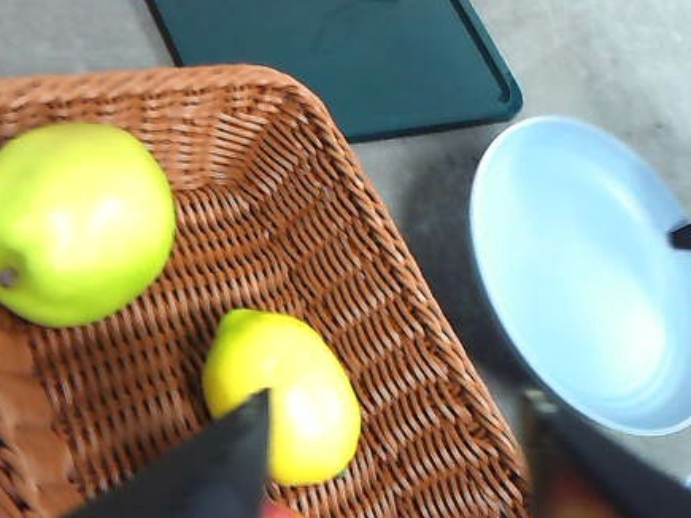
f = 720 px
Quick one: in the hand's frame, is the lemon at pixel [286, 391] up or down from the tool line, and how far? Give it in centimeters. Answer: The gripper's vertical error to the lemon at pixel [286, 391], expressed in its own frame, is 7.5 cm down.
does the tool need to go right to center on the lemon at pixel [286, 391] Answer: no
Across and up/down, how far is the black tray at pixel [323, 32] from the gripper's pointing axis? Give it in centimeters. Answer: Move the gripper 5.2 cm left and 4.7 cm up.
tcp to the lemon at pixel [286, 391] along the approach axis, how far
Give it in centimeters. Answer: 14.4 cm or so.
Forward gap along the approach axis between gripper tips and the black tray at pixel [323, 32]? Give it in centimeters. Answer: It's 40.8 cm.
